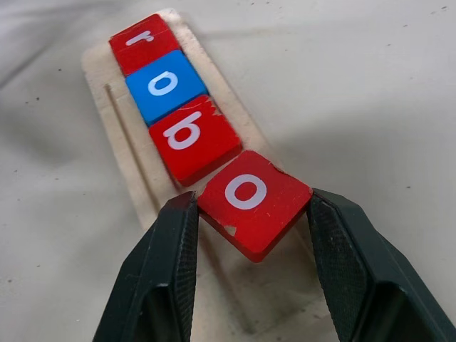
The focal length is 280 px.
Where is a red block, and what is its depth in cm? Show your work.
Pixel: (195, 139)
Edges: (163, 160), (226, 120)
Span in pixels = sqrt((226 - 163)^2 + (160 - 120)^2) = 75 px
Real span: about 3.1 cm
Distance from the camera = focal length * real span / span in pixels = 280 * 3.1 / 75 = 11.6 cm
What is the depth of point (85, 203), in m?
0.132
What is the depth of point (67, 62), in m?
0.174
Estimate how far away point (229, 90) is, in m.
0.139
